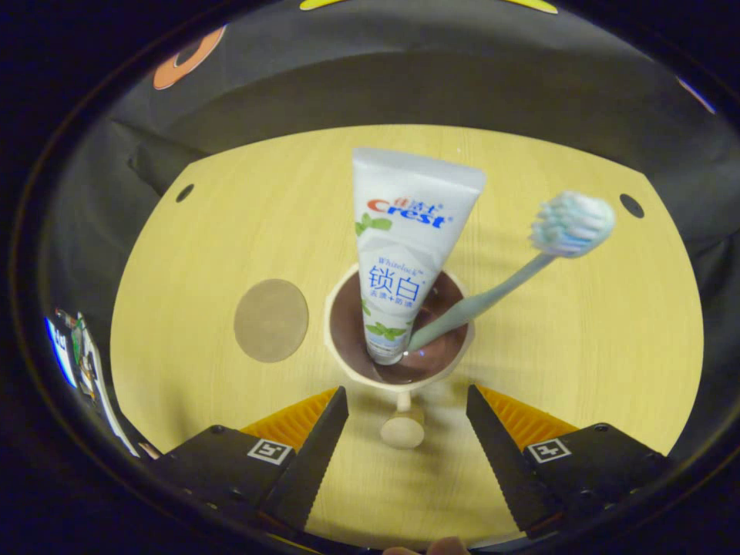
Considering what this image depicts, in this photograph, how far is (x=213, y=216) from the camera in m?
0.32

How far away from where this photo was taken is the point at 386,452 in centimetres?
15.9

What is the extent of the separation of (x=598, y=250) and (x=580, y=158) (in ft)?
0.75

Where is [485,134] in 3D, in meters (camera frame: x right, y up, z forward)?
(0.173, 0.266, 0.303)

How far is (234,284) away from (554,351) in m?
0.34

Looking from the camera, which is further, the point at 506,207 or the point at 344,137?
the point at 344,137

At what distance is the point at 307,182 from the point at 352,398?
0.30m

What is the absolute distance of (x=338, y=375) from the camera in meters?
0.20

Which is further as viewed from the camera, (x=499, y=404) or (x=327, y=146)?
(x=327, y=146)

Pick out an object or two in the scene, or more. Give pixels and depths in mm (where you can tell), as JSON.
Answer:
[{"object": "wooden desktop", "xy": [578, 362], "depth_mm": 153}, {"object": "round knob", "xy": [403, 428], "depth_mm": 89}, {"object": "coaster", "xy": [272, 321], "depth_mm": 228}, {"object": "cup", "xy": [347, 362]}]

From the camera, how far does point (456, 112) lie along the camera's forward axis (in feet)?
0.95

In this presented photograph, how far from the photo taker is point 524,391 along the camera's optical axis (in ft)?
0.52

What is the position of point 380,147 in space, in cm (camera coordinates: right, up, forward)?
(0.8, 21.8, 32.0)

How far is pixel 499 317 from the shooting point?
19.0 cm

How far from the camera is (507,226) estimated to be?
22.6 cm

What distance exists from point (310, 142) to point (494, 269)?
37.4cm

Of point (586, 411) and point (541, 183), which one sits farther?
point (541, 183)

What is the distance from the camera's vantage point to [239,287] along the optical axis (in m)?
0.25
